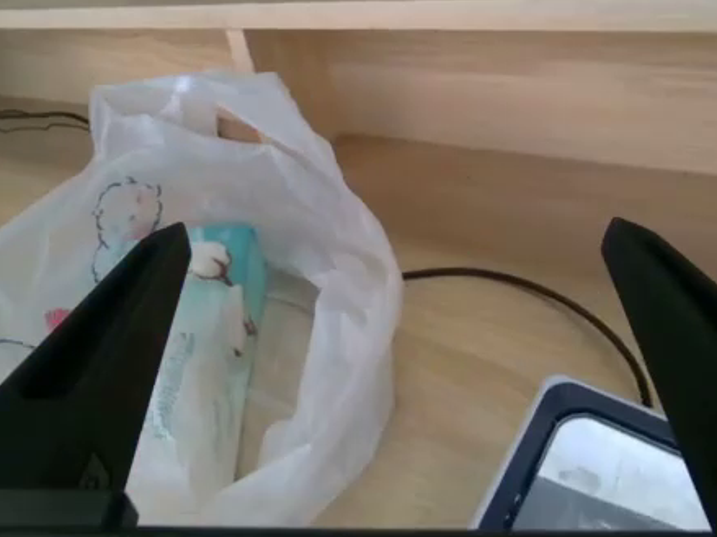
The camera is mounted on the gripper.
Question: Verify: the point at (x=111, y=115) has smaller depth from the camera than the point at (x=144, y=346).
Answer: No.

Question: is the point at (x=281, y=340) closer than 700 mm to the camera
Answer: Yes.

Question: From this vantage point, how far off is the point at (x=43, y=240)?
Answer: Approximately 306 mm.

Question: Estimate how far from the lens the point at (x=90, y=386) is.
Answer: The camera is 79 mm from the point at (x=90, y=386).

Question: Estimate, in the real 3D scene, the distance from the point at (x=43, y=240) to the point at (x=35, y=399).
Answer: That's roughly 269 mm.

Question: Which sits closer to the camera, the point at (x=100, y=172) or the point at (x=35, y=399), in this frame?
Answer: The point at (x=35, y=399) sits closer.

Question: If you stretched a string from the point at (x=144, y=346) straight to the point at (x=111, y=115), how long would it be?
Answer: Estimated: 292 mm.

